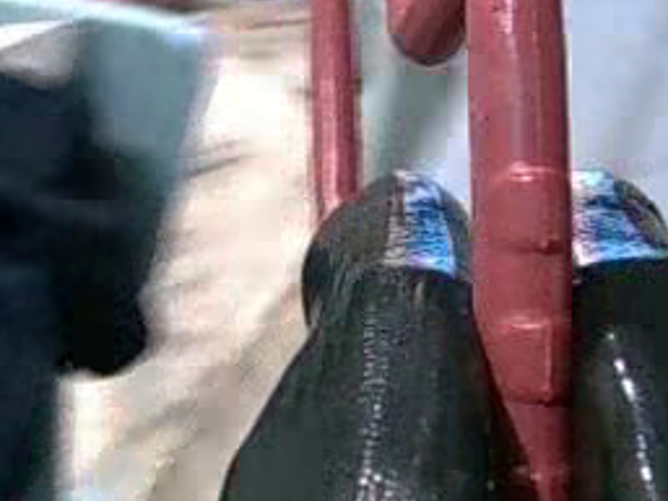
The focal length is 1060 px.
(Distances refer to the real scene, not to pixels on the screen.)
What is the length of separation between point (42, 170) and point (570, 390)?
0.455 m

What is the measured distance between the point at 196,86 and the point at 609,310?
524mm

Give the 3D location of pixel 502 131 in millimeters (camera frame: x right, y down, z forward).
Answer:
(12, -8, 71)

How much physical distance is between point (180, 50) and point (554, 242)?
0.519 m

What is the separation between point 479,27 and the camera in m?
0.074

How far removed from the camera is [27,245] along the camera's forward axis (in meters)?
0.469

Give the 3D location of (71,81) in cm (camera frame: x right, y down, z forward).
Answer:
(-13.6, -8.8, 54.9)

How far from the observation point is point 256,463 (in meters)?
0.064

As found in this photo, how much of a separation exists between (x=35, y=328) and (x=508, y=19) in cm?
39.7

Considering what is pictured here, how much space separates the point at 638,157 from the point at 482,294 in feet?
0.888

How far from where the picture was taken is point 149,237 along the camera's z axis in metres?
0.579

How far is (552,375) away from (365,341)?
0.012 meters

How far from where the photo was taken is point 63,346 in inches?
18.13

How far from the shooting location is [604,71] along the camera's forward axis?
14.83 inches

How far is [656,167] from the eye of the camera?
0.319 m

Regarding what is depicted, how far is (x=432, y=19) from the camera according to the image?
0.304 feet

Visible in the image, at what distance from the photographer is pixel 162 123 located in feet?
1.886

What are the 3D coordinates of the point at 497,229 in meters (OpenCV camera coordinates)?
(0.011, -0.001, 0.069)
